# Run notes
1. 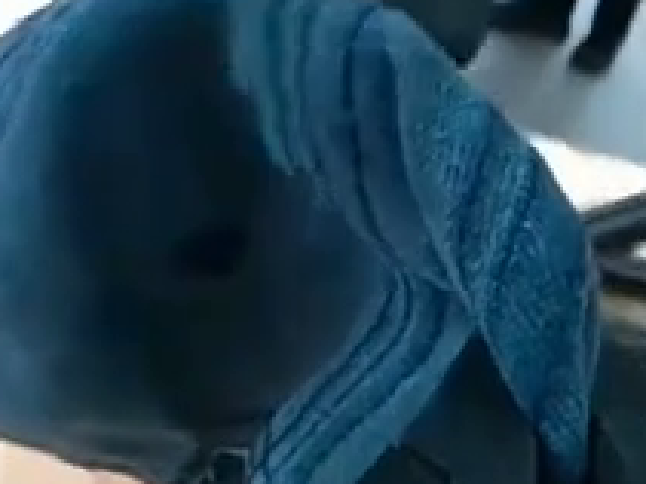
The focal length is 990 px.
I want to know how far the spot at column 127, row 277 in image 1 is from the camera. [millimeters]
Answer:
approximately 114 millimetres
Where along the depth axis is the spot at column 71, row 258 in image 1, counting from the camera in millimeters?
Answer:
approximately 113 millimetres
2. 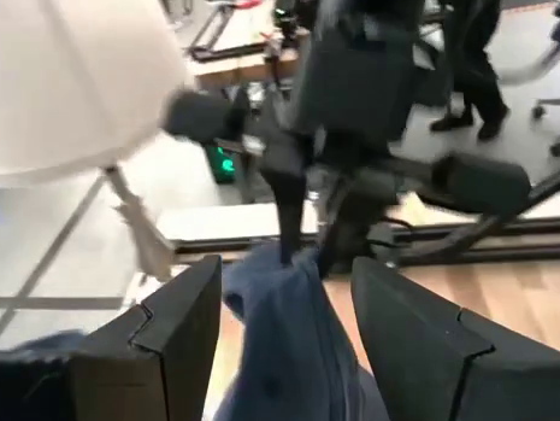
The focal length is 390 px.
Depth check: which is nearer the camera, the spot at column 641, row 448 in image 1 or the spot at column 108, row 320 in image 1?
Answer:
the spot at column 641, row 448 in image 1
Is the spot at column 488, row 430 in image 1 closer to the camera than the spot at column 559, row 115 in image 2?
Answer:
yes
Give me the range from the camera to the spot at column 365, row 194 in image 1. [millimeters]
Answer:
approximately 98 millimetres
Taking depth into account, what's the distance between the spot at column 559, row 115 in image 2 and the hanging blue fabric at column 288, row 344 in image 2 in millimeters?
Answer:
approximately 2643 millimetres
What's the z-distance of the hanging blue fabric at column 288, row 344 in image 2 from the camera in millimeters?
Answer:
approximately 184 millimetres
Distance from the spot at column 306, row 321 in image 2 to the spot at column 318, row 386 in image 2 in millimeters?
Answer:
approximately 30 millimetres
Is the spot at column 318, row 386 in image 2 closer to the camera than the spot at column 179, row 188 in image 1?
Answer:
no
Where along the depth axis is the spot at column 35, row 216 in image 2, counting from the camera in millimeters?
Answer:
approximately 2506 millimetres
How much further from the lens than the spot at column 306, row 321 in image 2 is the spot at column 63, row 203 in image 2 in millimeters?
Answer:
approximately 2391 millimetres
